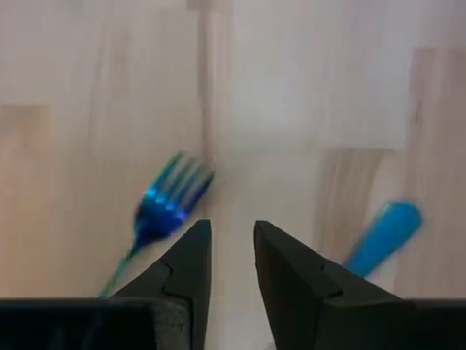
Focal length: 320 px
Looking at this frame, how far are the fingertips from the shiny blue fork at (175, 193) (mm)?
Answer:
56 millimetres
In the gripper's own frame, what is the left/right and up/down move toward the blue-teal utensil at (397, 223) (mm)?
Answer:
right by 88 millimetres, down by 21 millimetres
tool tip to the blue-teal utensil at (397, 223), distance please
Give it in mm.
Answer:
101 millimetres
